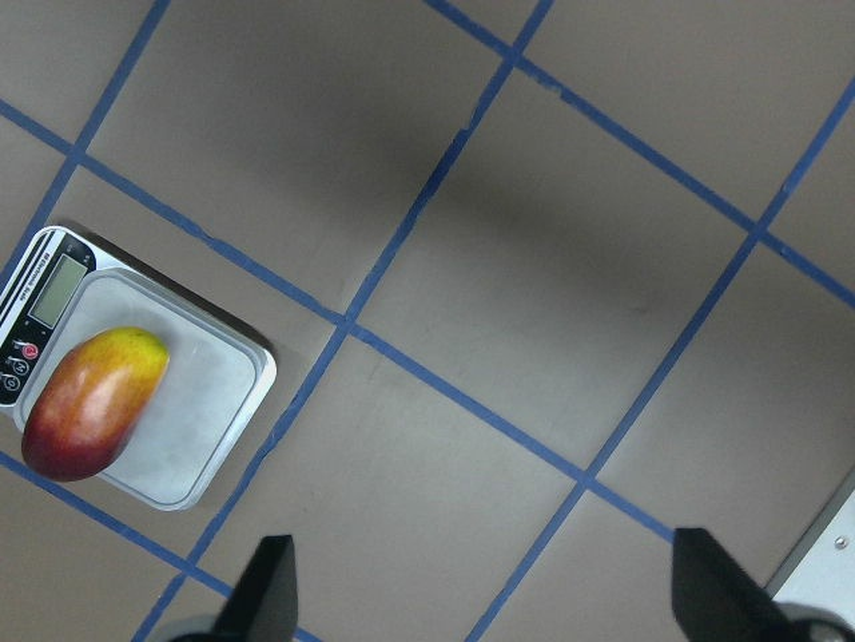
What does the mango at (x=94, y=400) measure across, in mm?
59

